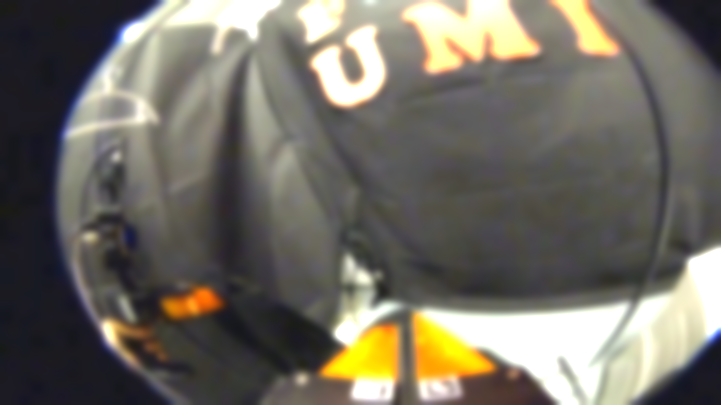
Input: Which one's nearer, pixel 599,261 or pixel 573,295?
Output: That's pixel 599,261.
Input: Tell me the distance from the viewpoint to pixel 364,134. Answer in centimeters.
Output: I'd say 87.3 cm.
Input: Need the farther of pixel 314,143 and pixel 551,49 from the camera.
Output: Pixel 314,143 is further away.
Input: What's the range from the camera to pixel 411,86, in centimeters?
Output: Approximately 67.8 cm.
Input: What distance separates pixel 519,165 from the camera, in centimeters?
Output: Its depth is about 59.5 cm.
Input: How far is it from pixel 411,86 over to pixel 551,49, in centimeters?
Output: I get 48.3 cm.
